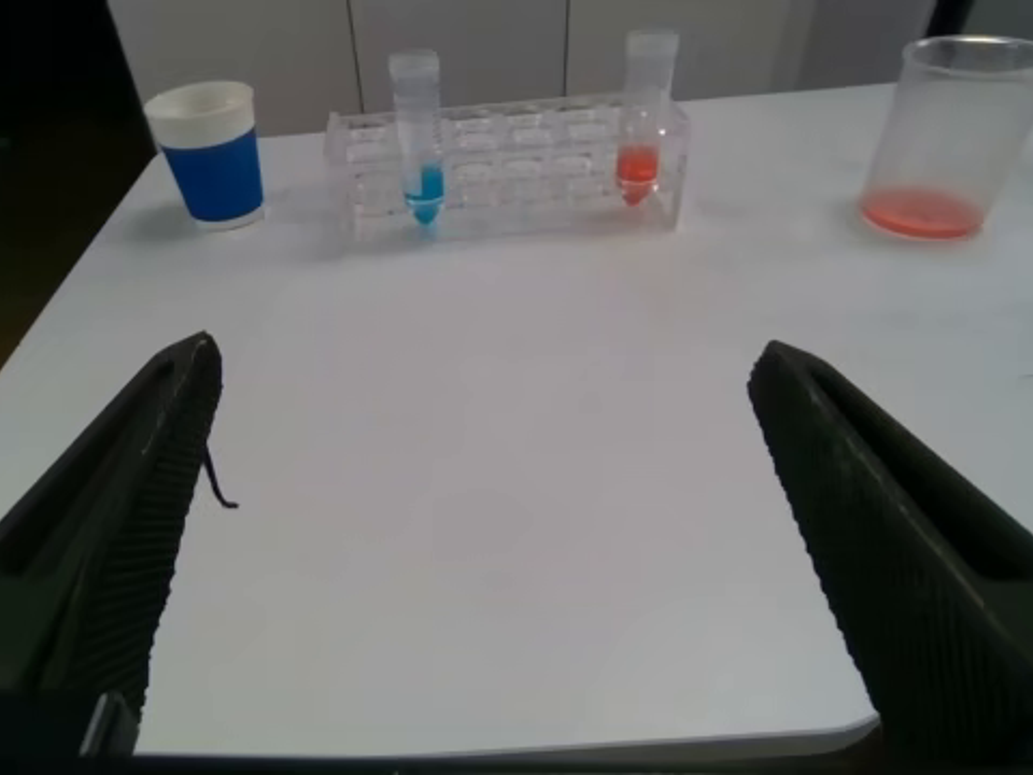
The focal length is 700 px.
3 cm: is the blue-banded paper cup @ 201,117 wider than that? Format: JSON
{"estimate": true}
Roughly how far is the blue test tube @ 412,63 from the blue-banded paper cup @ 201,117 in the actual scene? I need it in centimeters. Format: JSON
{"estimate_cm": 15.2}
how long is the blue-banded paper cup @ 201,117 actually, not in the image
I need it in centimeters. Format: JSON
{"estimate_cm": 10.8}
